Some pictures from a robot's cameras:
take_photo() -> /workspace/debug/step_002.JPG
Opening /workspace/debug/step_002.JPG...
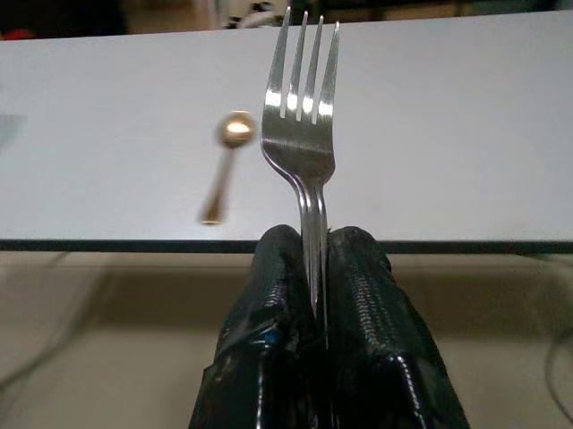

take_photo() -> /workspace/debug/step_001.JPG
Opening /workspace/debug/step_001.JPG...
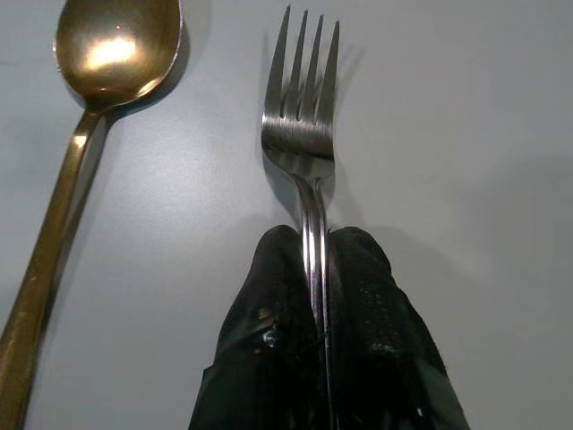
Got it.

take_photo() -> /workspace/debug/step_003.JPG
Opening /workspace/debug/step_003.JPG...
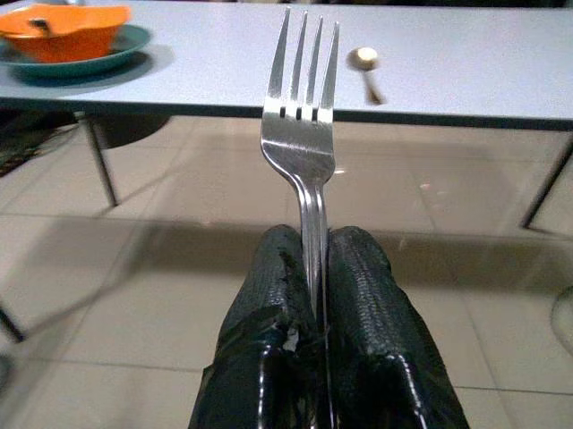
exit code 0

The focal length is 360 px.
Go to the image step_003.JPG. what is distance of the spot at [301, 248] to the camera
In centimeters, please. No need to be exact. 8 centimeters
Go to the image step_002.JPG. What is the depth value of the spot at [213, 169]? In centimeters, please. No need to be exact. 37 centimeters
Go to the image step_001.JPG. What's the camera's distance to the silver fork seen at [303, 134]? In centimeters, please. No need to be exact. 11 centimeters
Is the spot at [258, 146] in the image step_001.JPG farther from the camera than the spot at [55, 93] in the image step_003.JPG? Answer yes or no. No
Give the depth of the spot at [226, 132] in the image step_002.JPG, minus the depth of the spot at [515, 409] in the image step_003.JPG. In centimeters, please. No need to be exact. -38 centimeters
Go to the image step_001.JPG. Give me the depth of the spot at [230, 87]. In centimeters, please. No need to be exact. 12 centimeters
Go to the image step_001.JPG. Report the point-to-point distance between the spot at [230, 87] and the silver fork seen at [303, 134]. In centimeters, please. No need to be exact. 3 centimeters
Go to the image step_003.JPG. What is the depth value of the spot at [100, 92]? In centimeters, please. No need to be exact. 44 centimeters
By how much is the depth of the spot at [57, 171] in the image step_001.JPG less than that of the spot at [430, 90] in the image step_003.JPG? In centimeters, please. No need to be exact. 35 centimeters
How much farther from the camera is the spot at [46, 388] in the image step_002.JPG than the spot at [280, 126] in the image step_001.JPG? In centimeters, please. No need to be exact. 77 centimeters
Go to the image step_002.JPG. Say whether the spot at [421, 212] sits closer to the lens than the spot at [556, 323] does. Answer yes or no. Yes
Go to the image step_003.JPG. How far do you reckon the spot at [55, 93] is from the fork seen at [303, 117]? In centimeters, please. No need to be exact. 43 centimeters
